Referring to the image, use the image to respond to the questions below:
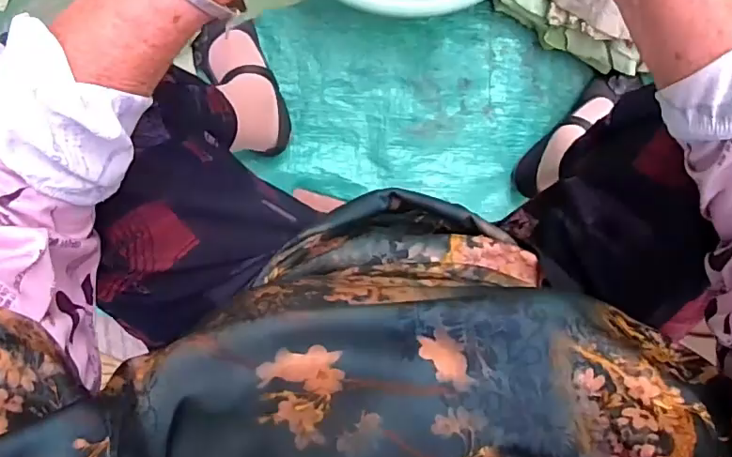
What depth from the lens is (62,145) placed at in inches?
8.97

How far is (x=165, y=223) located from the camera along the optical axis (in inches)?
14.61

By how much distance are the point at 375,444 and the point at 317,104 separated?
0.543 metres

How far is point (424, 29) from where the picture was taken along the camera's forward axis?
2.278 ft

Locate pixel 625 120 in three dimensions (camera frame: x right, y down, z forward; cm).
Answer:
(18.9, -7.2, 38.2)

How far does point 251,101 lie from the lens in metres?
0.636

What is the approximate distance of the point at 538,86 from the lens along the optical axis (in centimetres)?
73.1

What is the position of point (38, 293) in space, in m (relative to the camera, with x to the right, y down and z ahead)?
(-0.146, 0.035, 0.230)

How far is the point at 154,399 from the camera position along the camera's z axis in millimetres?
240

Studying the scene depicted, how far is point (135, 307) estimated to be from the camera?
0.385 m

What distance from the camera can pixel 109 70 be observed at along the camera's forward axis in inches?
9.09

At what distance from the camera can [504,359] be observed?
0.881 ft

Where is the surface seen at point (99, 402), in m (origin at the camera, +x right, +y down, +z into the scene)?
(-0.104, 0.074, 0.206)
